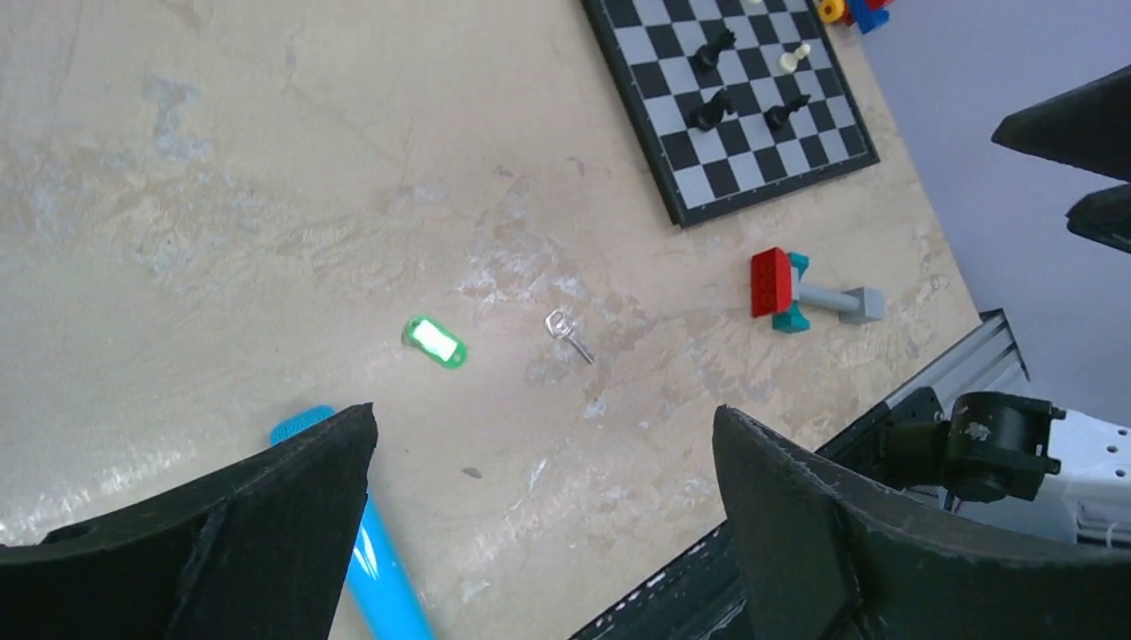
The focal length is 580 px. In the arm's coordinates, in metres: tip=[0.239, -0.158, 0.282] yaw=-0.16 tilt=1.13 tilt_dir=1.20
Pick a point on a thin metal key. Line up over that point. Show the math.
Thin metal key: at (559, 323)
Spot straight below the gripper: (392, 448)
Error right in the picture ≈ 0.123 m
Error up in the picture ≈ 0.101 m
Picture right, in the arm's axes = (cos(yaw), sin(yaw)) = (cos(-0.16), sin(-0.16)) = (0.987, -0.159)
Picture up, in the arm's axes = (-sin(yaw), cos(yaw)) = (0.159, 0.987)
Move = error right × picture right + error up × picture up = 0.123 × (0.987, -0.159) + 0.101 × (0.159, 0.987) = (0.137, 0.080) m
Target = tip + move = (0.239, -0.158) + (0.137, 0.080) = (0.376, -0.078) m
Length of the move = √(0.137² + 0.080²) = 0.159 m
Lined up before moving (within 0.02 m)? 0.159 ≥ 0.02, so no
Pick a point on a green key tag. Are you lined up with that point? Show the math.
Green key tag: at (426, 334)
Spot straight below the gripper: (392, 448)
Error right in the picture ≈ 0.016 m
Error up in the picture ≈ 0.081 m
Picture right, in the arm's axes = (cos(yaw), sin(yaw)) = (cos(-0.16), sin(-0.16)) = (0.987, -0.159)
Picture up, in the arm's axes = (-sin(yaw), cos(yaw)) = (0.159, 0.987)
Move = error right × picture right + error up × picture up = 0.016 × (0.987, -0.159) + 0.081 × (0.159, 0.987) = (0.029, 0.077) m
Target = tip + move = (0.239, -0.158) + (0.029, 0.077) = (0.268, -0.081) m
Length of the move = √(0.029² + 0.077²) = 0.082 m
Lined up (within 0.02 m)? 0.082 ≥ 0.02, so no
